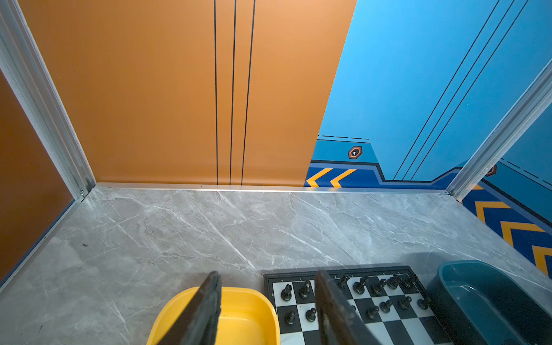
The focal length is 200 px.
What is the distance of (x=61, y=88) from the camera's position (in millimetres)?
385

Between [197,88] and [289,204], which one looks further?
[289,204]

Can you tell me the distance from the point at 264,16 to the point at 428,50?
1.287 feet

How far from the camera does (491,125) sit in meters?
0.637

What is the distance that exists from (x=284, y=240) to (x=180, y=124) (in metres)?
0.361

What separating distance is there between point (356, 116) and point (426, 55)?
7.70 inches

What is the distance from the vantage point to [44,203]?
0.400 m

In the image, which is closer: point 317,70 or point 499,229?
point 317,70

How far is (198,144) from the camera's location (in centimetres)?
50.8

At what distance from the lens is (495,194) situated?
0.667 m

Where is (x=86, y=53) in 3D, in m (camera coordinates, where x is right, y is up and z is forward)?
(-0.369, 0.216, 0.362)

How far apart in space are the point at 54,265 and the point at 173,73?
39.9 cm

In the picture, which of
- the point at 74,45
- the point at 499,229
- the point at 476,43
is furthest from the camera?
the point at 499,229

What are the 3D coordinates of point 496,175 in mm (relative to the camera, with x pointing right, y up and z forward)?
(714, -8, 666)

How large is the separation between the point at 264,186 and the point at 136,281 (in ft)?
1.203

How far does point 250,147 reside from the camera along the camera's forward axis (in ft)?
1.769

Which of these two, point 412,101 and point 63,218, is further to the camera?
point 412,101

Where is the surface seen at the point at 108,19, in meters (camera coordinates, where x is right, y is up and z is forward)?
(-0.306, 0.261, 0.340)

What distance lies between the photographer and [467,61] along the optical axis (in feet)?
1.655

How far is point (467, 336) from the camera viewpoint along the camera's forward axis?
1.074 feet

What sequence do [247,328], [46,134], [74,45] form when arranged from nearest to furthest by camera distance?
[247,328]
[74,45]
[46,134]

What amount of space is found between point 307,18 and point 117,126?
480 mm

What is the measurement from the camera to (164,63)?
1.292 feet
